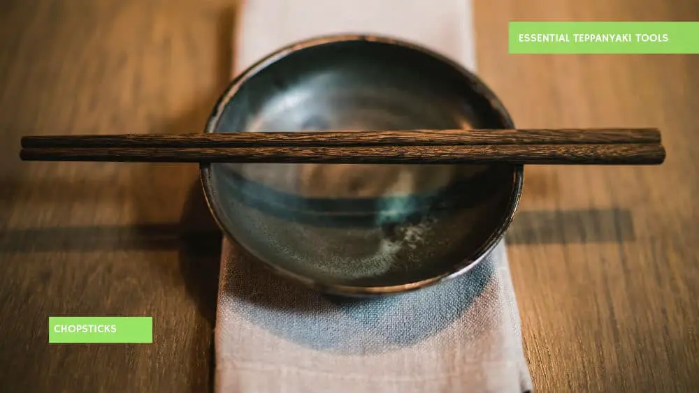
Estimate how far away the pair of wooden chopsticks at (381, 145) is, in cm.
35.0
